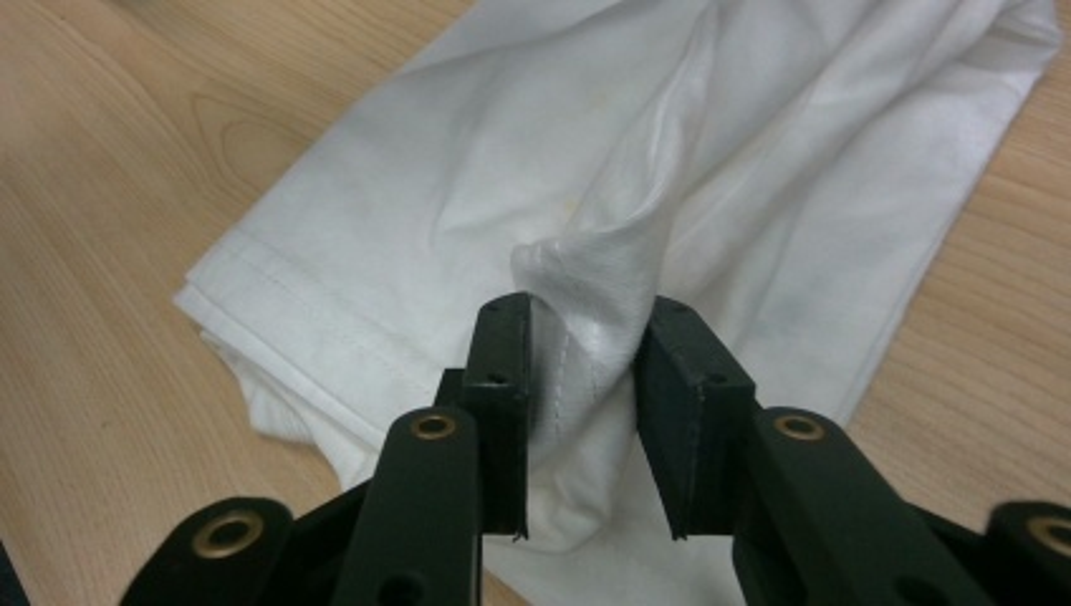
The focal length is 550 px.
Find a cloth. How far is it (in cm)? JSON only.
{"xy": [501, 195], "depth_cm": 16.4}
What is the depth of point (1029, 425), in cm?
12.3
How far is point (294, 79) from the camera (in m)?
0.219
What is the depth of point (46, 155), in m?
0.223
